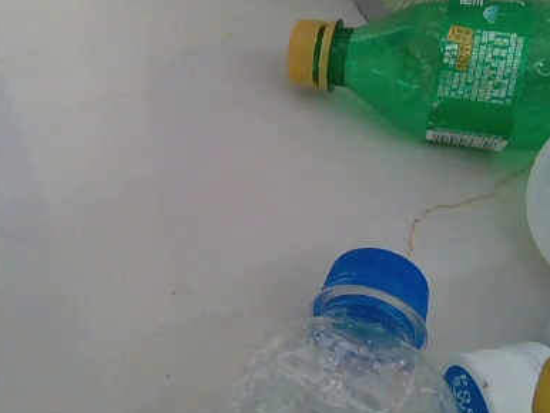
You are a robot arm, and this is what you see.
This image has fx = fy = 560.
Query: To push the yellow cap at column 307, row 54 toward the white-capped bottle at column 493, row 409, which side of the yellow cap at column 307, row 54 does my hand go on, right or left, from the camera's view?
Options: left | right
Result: left
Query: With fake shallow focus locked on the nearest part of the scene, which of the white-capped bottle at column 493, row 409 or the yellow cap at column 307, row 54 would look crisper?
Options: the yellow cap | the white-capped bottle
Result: the white-capped bottle
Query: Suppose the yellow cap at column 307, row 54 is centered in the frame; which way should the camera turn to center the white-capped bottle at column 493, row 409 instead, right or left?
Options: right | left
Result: right
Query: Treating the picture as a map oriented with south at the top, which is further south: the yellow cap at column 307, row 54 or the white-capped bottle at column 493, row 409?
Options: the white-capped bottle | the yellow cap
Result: the yellow cap
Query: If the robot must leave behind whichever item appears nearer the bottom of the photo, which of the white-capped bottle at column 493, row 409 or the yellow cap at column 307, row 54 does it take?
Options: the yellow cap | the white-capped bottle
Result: the yellow cap
